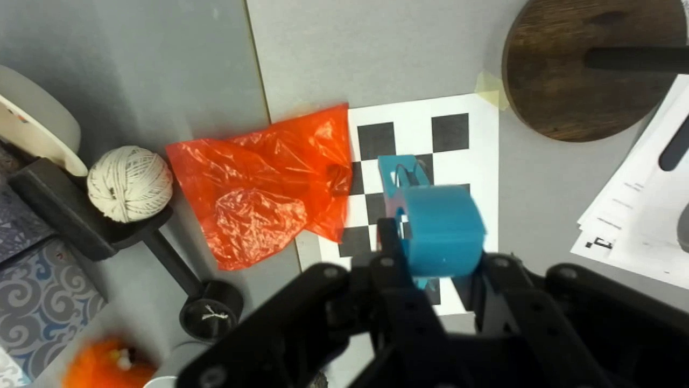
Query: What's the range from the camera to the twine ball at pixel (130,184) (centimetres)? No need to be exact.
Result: 39
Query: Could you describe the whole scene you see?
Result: I'm looking down at a grey surface with a crumpled red-orange plastic bag, a pale ball of twine and a black-and-white checkered sheet on it. A teal object is near my black gripper, and a round wooden item with a dark handle sits at the upper right beside some papers. Along the left there are a white container, some black items and a blue-grey swirl pattern, with something fluffy and orange near the bottom.
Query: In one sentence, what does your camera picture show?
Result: It shows a cluttered grey work surface seen from above, with assorted household items around a checkered sheet and a black gripper in the foreground.
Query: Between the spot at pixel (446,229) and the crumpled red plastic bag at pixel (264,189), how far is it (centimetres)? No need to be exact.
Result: 33
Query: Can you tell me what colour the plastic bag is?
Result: Red-orange
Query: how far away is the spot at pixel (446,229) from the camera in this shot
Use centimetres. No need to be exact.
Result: 13
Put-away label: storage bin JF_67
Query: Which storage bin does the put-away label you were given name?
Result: The label names storage bin JF_67.
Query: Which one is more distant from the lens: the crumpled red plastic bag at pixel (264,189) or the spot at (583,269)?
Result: crumpled red plastic bag at pixel (264,189)
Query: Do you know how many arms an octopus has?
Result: An octopus has eight arms.
